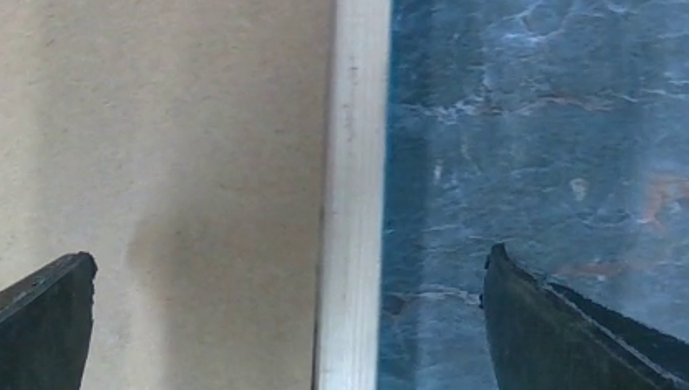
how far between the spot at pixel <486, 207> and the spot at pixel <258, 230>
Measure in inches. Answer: 2.2
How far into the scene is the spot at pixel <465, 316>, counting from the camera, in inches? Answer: 7.1
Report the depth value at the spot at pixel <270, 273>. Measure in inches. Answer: 6.6
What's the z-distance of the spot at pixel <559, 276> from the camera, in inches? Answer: 7.0
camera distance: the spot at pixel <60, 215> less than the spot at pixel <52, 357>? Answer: No
